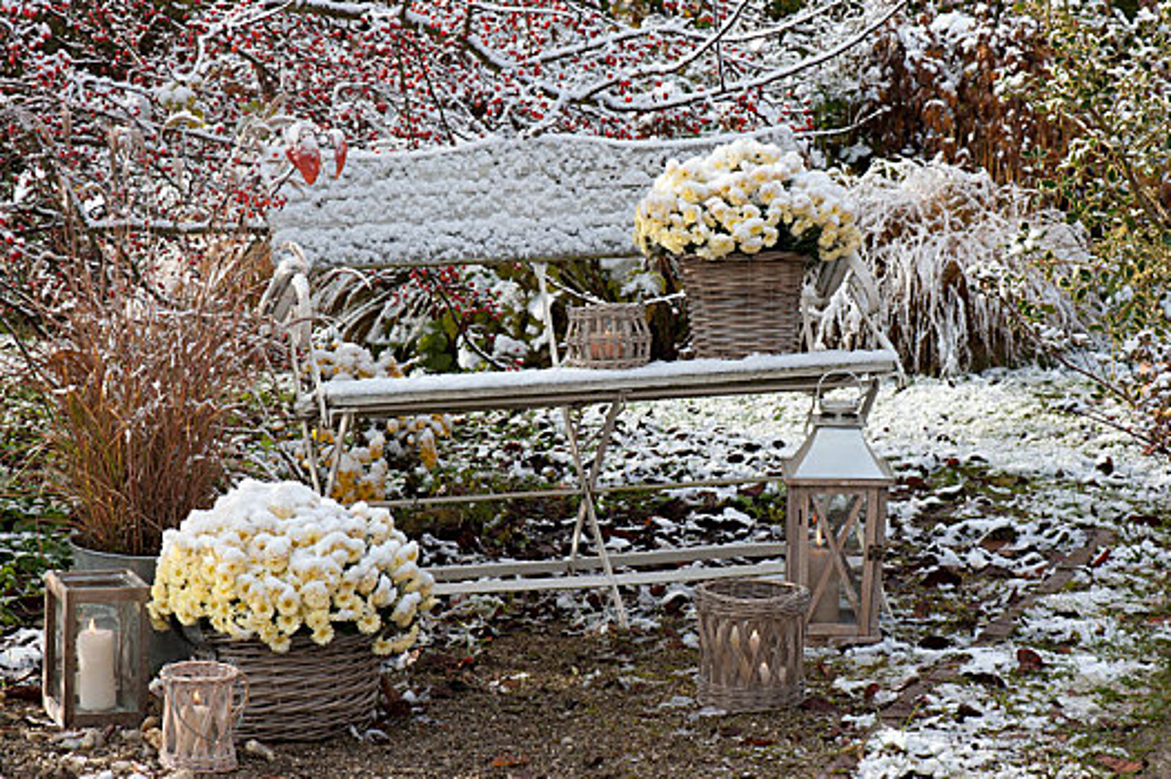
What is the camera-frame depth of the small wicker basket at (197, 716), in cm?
491.8
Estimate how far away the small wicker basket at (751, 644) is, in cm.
564.5
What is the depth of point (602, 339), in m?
6.80
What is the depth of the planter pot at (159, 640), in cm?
587.9
